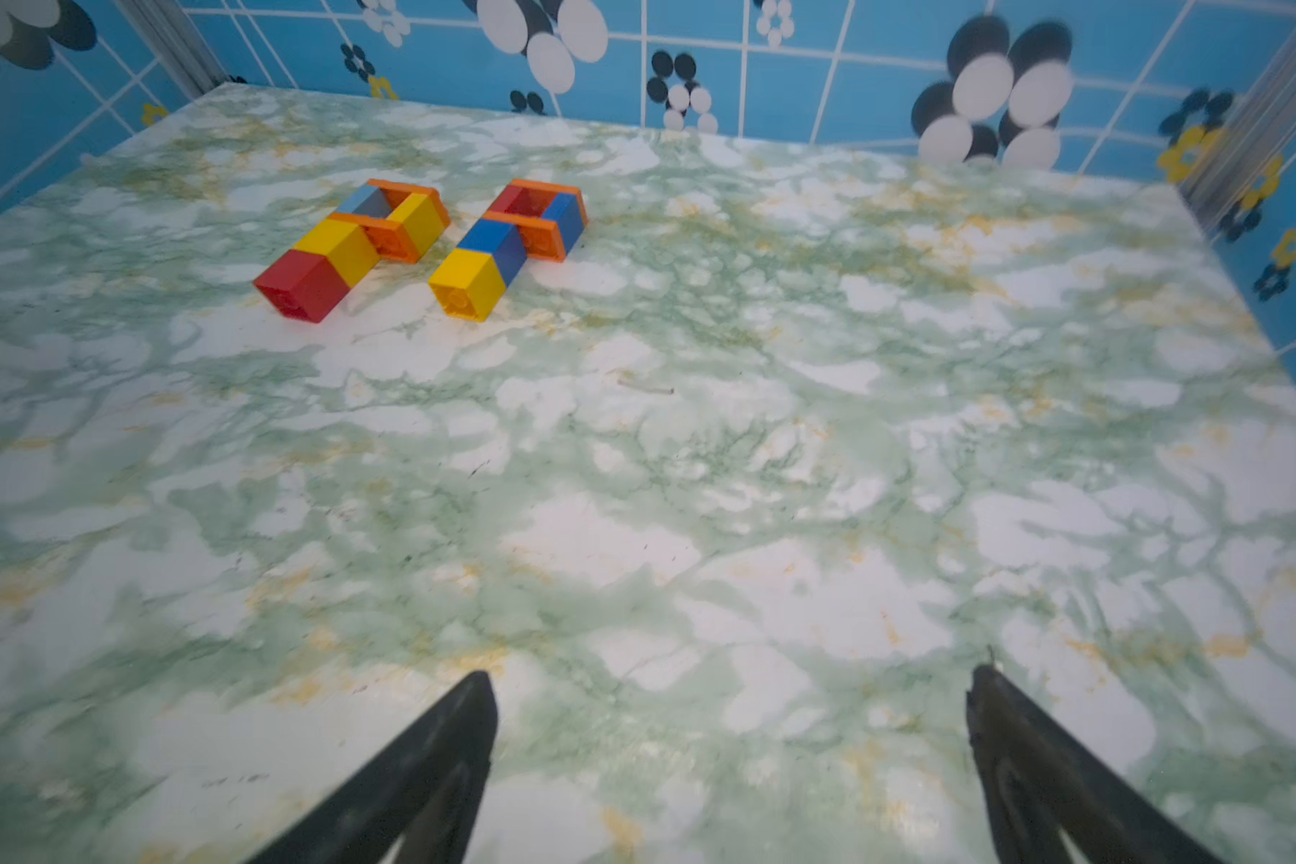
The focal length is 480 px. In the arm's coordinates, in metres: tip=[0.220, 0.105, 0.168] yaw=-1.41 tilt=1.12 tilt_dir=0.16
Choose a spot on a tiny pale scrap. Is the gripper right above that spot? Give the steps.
Tiny pale scrap: at (645, 387)
Where the gripper would land: (726, 768)
Gap right in the image ≈ -0.059 m
Gap up in the image ≈ 0.211 m
Image right, in the arm's axes = (cos(yaw), sin(yaw)) = (cos(-1.41), sin(-1.41)) = (0.160, -0.987)
Image up, in the arm's axes = (-sin(yaw), cos(yaw)) = (0.987, 0.160)
Move = gap right * image right + gap up * image up = -0.059 * (0.160, -0.987) + 0.211 * (0.987, 0.160) = (0.199, 0.092) m
Target = tip + move = (0.220, 0.105) + (0.199, 0.092) = (0.419, 0.197) m
Distance to move = sqrt(0.199^2 + 0.092^2) = 0.219 m
Lined up (within 0.02 m)? 0.219 >= 0.02, so no
